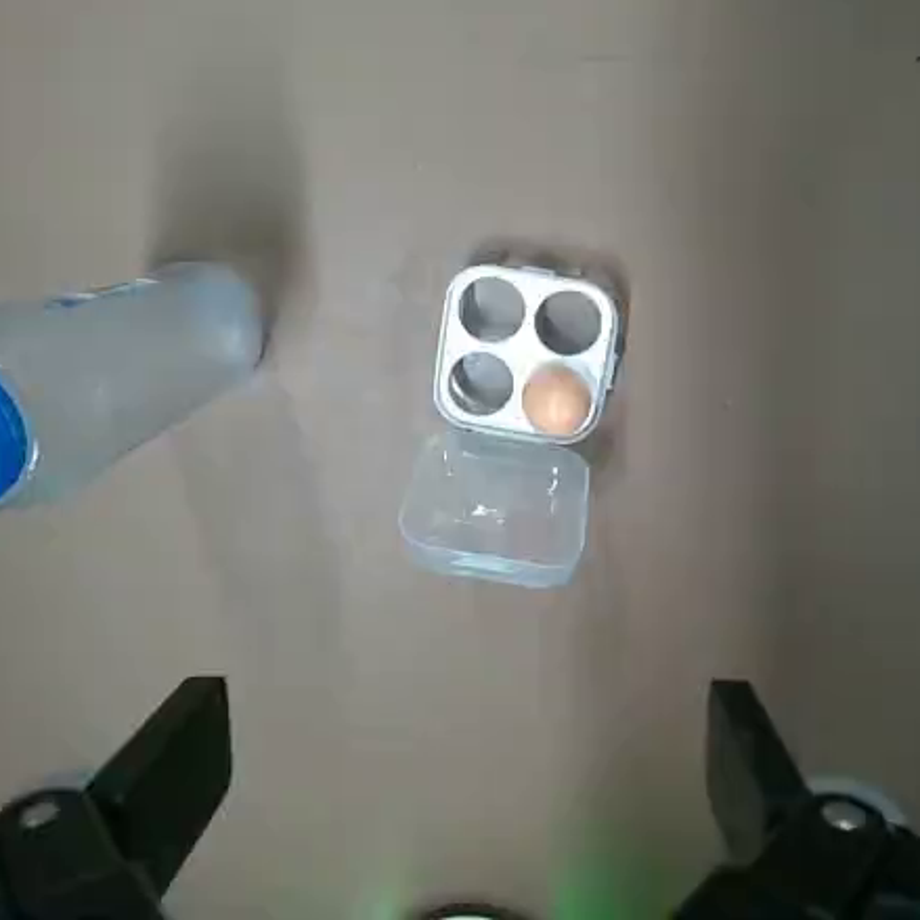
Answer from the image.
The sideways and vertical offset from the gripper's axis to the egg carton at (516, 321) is 2 millimetres to the right and 72 millimetres up.
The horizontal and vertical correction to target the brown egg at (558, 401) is 27 millimetres to the right and 25 millimetres up.
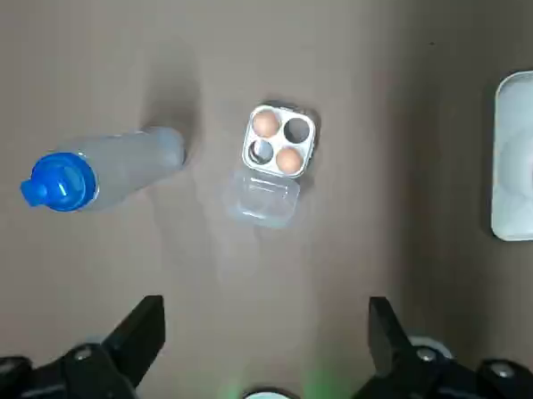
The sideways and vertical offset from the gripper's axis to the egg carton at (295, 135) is 14 millimetres to the right and 86 millimetres up.
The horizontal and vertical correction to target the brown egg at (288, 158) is 4 millimetres to the right and 50 millimetres up.
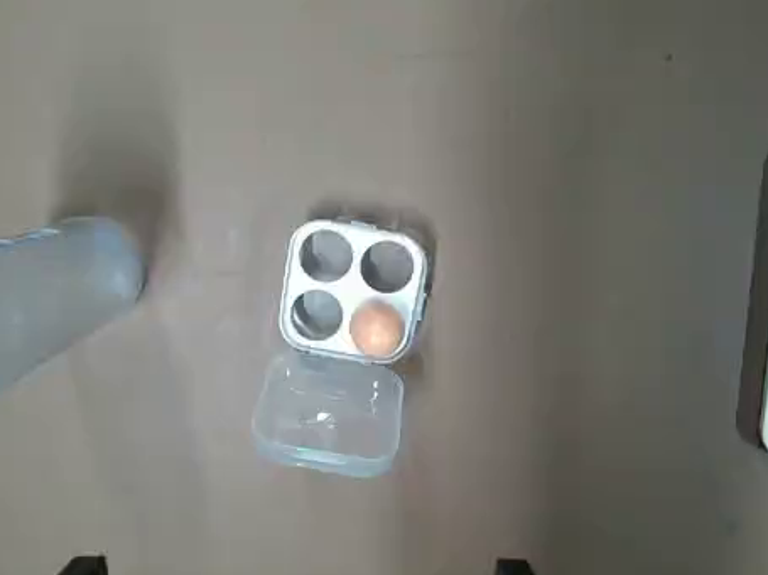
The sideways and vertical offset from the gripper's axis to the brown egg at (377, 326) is 30 millimetres to the right and 31 millimetres up.
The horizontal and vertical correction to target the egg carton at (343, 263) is 4 millimetres to the right and 77 millimetres up.
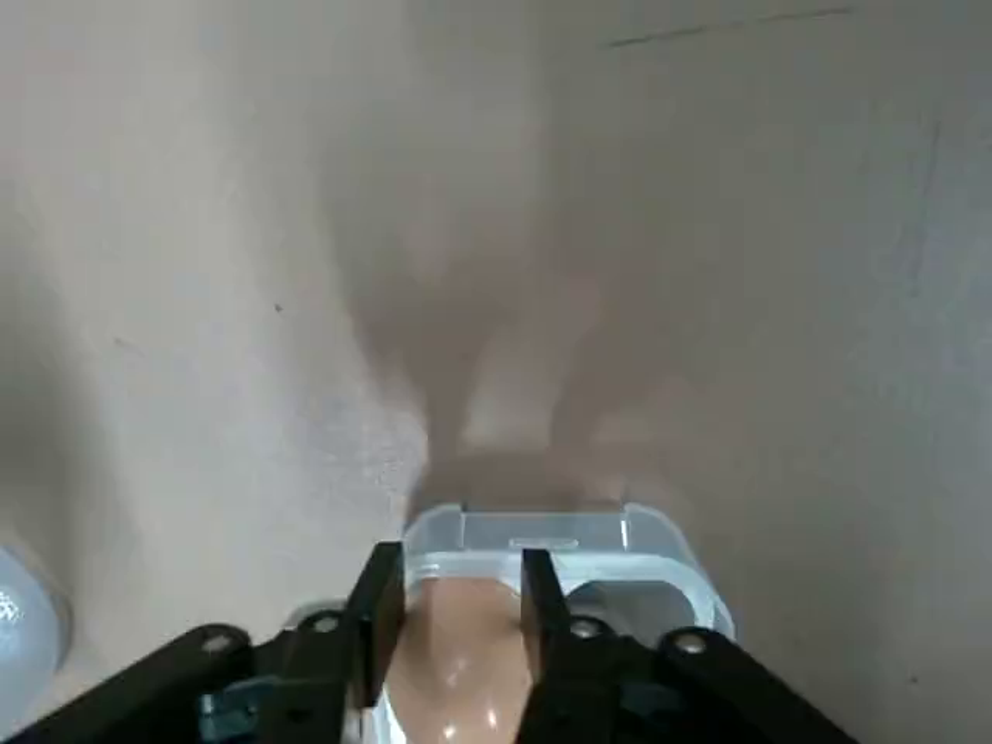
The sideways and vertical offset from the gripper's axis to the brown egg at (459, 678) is 1 millimetre to the left and 19 millimetres down.
